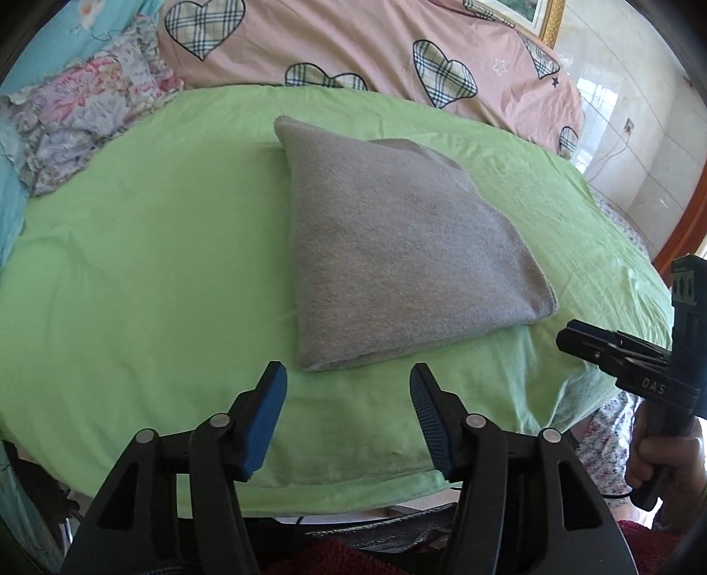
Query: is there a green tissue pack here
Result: No.
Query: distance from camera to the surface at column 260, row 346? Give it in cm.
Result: Approximately 15.5 centimetres.
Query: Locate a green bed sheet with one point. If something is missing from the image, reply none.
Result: column 146, row 274
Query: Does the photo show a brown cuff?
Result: No.
